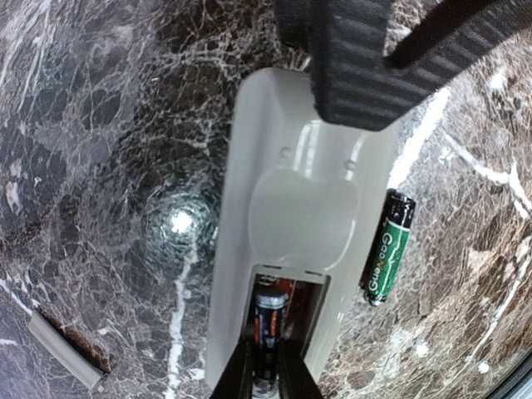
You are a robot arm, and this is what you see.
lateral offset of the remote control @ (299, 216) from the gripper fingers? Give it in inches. right 0.3
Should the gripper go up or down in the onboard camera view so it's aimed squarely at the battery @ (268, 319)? up
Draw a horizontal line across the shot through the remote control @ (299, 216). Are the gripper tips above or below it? below
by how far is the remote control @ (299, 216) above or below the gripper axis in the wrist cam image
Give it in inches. up 2.1
